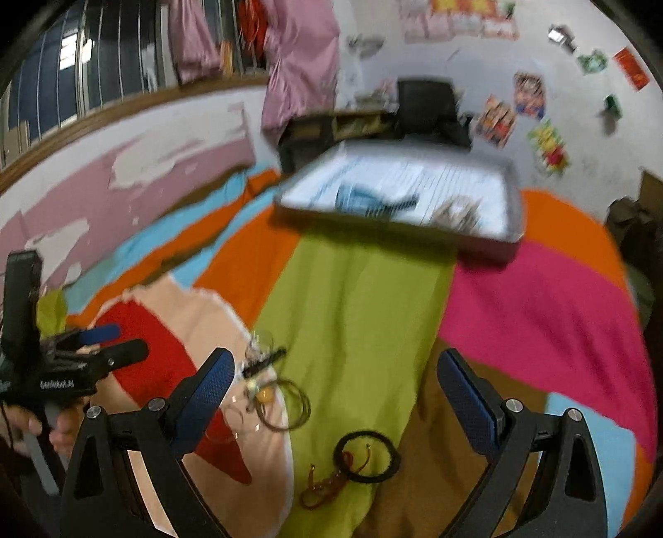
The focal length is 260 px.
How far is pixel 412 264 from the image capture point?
0.284 meters

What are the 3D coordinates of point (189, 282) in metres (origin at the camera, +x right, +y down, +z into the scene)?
(-0.262, 0.005, 0.412)

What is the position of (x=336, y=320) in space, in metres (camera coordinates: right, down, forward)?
(0.003, 0.044, 0.277)

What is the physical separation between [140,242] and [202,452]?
842mm

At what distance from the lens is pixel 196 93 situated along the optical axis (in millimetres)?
781

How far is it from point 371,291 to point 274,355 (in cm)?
13.0

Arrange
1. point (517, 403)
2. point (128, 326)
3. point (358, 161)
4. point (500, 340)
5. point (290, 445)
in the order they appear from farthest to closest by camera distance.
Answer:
point (358, 161) → point (128, 326) → point (500, 340) → point (290, 445) → point (517, 403)

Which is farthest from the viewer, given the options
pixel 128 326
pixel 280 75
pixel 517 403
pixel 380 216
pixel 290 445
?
pixel 280 75

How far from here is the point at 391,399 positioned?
0.215 meters

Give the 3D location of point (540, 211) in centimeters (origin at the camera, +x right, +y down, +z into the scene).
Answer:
(32.1, -10.7, 28.9)

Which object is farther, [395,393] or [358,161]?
[358,161]

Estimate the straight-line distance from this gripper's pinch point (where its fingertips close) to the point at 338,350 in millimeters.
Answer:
130

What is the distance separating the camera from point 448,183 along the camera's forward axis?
1.179 ft

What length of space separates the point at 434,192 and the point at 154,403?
15.50 inches

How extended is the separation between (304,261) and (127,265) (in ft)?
2.372

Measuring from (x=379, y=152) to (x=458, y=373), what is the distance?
0.486 meters

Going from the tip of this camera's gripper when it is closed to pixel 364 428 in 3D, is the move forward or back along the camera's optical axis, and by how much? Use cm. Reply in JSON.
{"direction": "forward", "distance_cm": 7.1}

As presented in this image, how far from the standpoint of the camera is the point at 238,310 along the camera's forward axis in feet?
1.036

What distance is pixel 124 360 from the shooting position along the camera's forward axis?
5.30 inches

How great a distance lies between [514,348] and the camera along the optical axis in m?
0.205

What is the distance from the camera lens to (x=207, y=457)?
0.176 m

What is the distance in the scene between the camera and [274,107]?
108.9cm

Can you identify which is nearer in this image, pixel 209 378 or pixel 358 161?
pixel 209 378

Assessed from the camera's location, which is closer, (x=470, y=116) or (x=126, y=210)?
(x=126, y=210)

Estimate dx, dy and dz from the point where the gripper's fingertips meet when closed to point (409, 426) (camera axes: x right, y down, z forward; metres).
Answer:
(0.066, 0.093, 0.062)

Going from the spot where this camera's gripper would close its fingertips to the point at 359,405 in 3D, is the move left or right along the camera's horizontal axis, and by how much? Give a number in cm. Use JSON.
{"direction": "right", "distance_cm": 2.3}

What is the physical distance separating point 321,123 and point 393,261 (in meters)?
1.060
